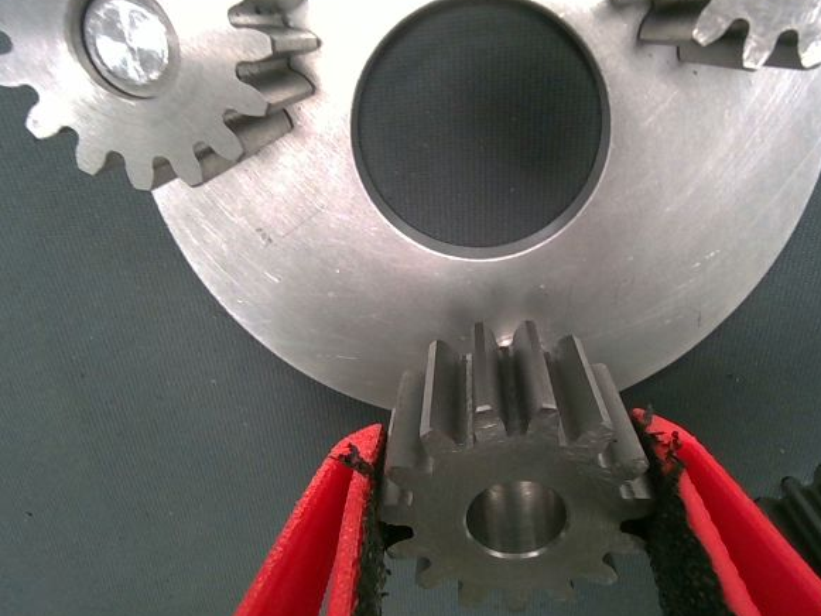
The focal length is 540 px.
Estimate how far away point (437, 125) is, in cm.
11.1
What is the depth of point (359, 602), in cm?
6.4
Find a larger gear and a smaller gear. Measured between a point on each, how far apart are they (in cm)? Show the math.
Larger gear: at (161, 55), depth: about 7.7 cm
Smaller gear: at (516, 461), depth: about 7.5 cm
Difference across the image: about 7.6 cm
Depth difference = 7.7 - 7.5 = 0.2 cm
Total distance = sqrt(difference across the image^2 + depth difference^2) = sqrt(7.6^2 + 0.2^2) = 7.6 cm
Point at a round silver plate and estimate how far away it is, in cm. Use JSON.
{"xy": [695, 199], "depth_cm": 11.0}
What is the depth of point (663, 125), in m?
0.104
